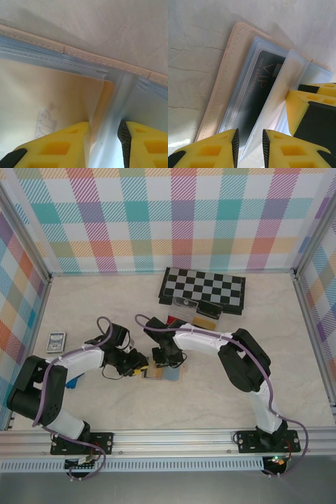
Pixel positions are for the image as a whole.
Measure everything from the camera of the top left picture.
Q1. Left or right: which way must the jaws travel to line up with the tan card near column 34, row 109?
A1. Left!

